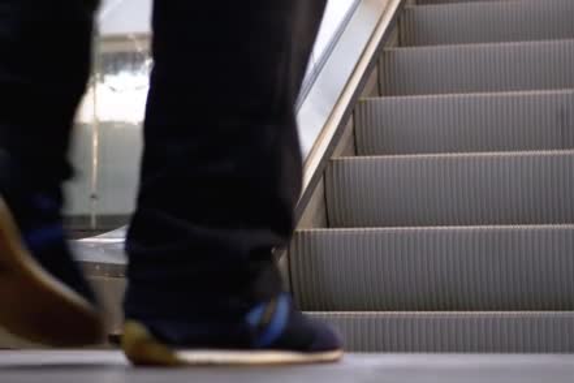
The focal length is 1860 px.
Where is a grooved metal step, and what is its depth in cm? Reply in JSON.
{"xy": [480, 269], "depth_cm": 489.5}
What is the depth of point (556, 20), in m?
6.719
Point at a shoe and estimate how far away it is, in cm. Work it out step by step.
Location: (236, 340)
Edge pixels: (121, 343), (337, 335)
Span in the image = sqrt((337 - 121)**2 + (343 - 335)**2) = 216 px
Real span ~ 27.3 cm
Distance from the camera = focal length * real span / span in the image = 1860 * 27.3 / 216 = 235.1 cm
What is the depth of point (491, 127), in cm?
578.5
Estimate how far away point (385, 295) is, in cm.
495.7
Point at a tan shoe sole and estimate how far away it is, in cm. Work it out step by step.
Location: (168, 356)
Edge pixels: (121, 345), (340, 358)
Span in the image = sqrt((340 - 121)**2 + (358 - 345)**2) = 219 px
Real span ~ 27.4 cm
Distance from the camera = focal length * real span / span in the image = 1860 * 27.4 / 219 = 232.7 cm
